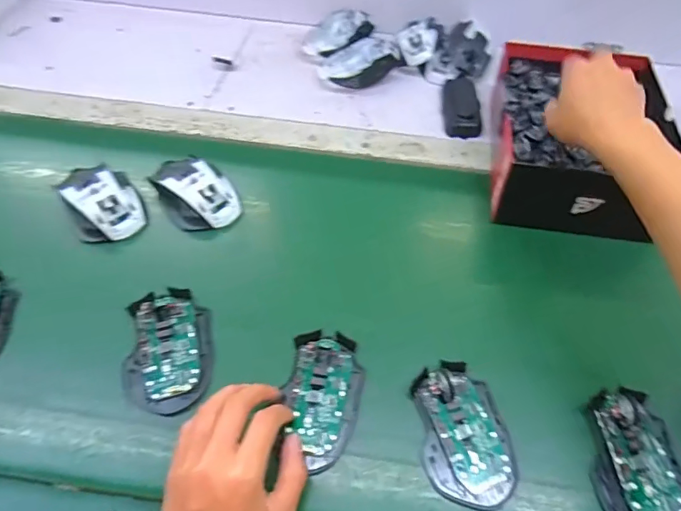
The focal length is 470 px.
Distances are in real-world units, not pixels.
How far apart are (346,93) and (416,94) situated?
100mm

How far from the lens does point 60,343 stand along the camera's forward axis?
0.480 metres

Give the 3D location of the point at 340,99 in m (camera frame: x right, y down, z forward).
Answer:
(0.003, -0.219, 0.664)

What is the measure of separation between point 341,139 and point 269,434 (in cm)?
38.7

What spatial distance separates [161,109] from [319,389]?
1.505ft

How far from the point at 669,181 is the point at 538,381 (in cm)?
31.6

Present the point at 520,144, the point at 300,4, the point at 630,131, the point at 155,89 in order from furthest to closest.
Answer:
the point at 300,4
the point at 155,89
the point at 520,144
the point at 630,131

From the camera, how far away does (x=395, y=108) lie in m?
0.651

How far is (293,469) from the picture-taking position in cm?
35.3

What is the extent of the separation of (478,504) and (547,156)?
0.398 metres

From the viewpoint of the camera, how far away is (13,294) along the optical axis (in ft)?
1.609

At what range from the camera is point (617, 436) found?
36.9 centimetres

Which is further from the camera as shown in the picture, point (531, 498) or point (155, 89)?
point (155, 89)

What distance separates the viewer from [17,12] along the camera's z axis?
803mm

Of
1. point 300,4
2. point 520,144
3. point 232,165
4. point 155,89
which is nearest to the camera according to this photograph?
point 520,144

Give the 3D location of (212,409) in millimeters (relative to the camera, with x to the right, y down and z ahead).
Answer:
(-92, 113, 358)

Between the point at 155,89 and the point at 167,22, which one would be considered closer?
the point at 155,89

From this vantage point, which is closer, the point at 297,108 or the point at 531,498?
the point at 531,498

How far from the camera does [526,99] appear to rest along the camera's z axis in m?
0.586

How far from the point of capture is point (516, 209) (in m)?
0.494

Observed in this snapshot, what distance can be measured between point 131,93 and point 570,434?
28.43 inches

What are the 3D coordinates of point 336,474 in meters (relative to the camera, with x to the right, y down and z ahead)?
(-0.002, 0.177, 0.384)

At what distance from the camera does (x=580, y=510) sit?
13.96 inches
